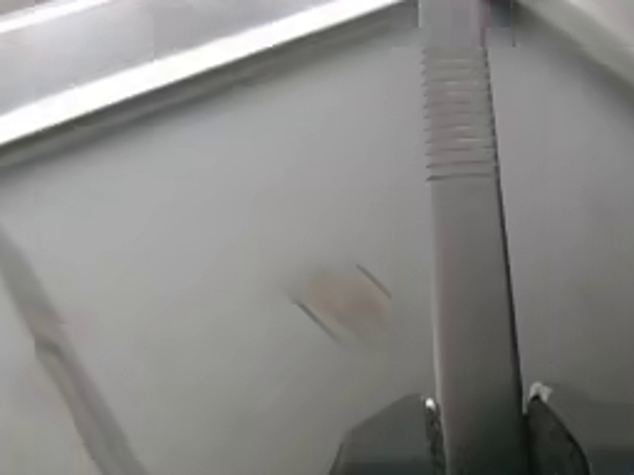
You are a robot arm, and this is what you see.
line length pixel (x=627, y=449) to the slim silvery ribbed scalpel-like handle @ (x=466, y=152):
51 mm
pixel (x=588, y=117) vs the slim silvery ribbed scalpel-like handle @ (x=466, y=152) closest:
the slim silvery ribbed scalpel-like handle @ (x=466, y=152)
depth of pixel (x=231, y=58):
288 mm
